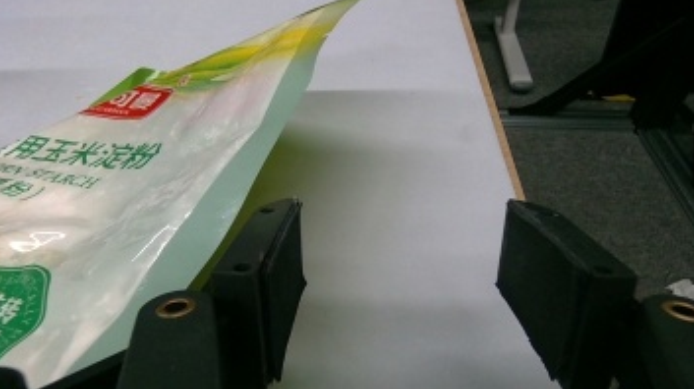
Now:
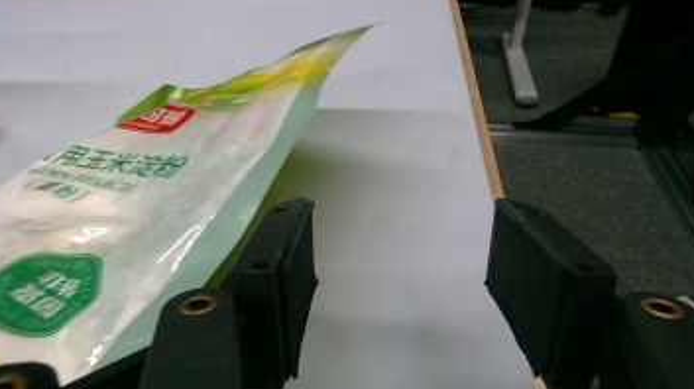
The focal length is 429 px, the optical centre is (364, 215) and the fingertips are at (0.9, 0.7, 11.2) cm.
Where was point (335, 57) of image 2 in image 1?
[331, 22]
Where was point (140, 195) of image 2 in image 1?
[104, 191]
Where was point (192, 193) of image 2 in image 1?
[166, 187]
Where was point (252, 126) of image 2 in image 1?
[236, 105]
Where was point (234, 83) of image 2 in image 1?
[216, 58]
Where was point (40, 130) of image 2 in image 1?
[3, 123]
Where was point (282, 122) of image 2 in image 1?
[271, 99]
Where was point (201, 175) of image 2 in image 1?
[176, 165]
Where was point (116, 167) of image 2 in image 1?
[79, 159]
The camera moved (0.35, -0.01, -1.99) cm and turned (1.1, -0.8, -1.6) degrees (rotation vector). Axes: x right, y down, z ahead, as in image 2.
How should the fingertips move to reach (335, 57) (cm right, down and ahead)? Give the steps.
Same point in image 1: (331, 22)
Lens distortion: small
Without the rotation = (331, 22) rotated by (-1.1, 0.8, 1.6) degrees = (343, 31)
Shift in y = 31 - 57 = -26 px
Pixels from centre = 31 - 215 = -184 px
Depth = (focal length · move down - pixels from centre · move ahead) / shift = (429 · (-0.01) - (-184) · (-1.99)) / (-26) = (-4.29 - 366.16) / (-26) = -370.45 / (-26) = 14.2 cm
Right of the camera = (x - centre x) · depth / focal length = (335 - 364) · 14.2 / 429 = -1.0 cm
Down from the camera = (y - centre y) · depth / focal length = (57 - 215) · 14.2 / 429 = -5.2 cm
Offset = (right, down, depth) - fingertips = (-1.0, -5.2, 14.2) - (0.9, 0.7, 11.2) = (-1.9, -5.9, 3.0) cm
Between the fingers? no
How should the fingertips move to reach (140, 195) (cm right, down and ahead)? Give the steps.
Same point in image 1: (104, 191)
Lens distortion: small
Without the rotation = (104, 191) rotated by (-1.1, 0.8, 1.6) degrees = (113, 192)
Shift in x = 113 - 140 = -27 px
Pixels from centre = 113 - 364 = -251 px
Depth = (focal length · move right - pixels from centre · move ahead) / shift = (429 · 0.35 - (-251) · (-1.99)) / (-27) = (150.15 - 499.49) / (-27) = -349.34 / (-27) = 12.9 cm
Right of the camera = (x - centre x) · depth / focal length = (140 - 364) · 12.9 / 429 = -6.7 cm
Down from the camera = (y - centre y) · depth / focal length = (195 - 215) · 12.9 / 429 = -0.6 cm
Offset = (right, down, depth) - fingertips = (-6.7, -0.6, 12.9) - (0.9, 0.7, 11.2) = (-7.6, -1.3, 1.7) cm
Between the fingers? no
